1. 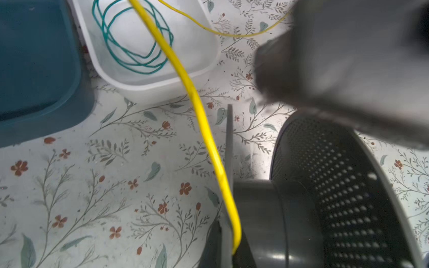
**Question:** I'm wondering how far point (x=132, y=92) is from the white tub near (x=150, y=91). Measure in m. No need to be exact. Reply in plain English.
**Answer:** The 3D distance between the white tub near (x=150, y=91) and point (x=132, y=92) comes to 0.02 m.

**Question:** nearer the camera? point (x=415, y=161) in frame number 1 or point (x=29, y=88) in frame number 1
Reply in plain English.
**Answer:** In the comparison between point (x=415, y=161) in frame number 1 and point (x=29, y=88) in frame number 1, the closer to the camera is point (x=29, y=88) in frame number 1.

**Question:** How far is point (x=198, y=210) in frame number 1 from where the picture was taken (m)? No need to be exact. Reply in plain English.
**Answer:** From the look of it, point (x=198, y=210) in frame number 1 is 0.24 m from the camera.

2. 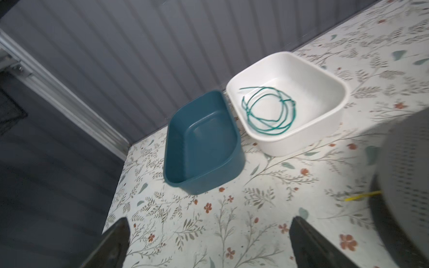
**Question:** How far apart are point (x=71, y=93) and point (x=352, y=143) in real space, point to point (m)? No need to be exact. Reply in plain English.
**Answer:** The distance of point (x=71, y=93) from point (x=352, y=143) is about 0.71 m.

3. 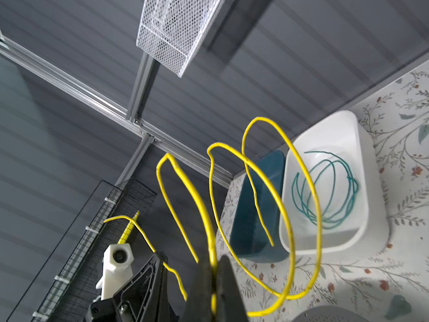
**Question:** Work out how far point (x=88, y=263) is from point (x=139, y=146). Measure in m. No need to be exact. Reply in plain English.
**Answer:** Point (x=139, y=146) lies at a distance from point (x=88, y=263) of about 0.38 m.

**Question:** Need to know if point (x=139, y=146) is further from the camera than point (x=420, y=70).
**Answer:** yep

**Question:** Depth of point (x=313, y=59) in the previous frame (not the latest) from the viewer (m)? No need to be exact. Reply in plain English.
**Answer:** Seen from the camera, point (x=313, y=59) in the previous frame (not the latest) lies at a depth of 0.43 m.

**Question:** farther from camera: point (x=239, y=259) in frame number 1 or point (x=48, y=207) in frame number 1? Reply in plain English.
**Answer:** Between point (x=239, y=259) in frame number 1 and point (x=48, y=207) in frame number 1, the object deeper in the scene is point (x=48, y=207) in frame number 1.

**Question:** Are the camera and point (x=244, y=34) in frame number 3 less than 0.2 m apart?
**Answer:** nope

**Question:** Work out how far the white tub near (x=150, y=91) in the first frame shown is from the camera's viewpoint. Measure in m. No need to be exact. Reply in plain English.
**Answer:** Relative to the camera, the white tub near (x=150, y=91) in the first frame shown sits at a depth of 0.22 m.

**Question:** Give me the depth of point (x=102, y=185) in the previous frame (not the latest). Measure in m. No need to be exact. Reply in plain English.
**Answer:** Point (x=102, y=185) in the previous frame (not the latest) appears at a camera distance of 0.50 m.

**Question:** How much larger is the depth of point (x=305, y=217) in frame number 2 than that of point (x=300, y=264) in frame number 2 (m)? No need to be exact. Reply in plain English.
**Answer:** From the camera, point (x=305, y=217) in frame number 2 is more distant than point (x=300, y=264) in frame number 2 by 0.14 m.

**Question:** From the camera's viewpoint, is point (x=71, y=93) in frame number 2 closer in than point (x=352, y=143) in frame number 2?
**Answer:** nope

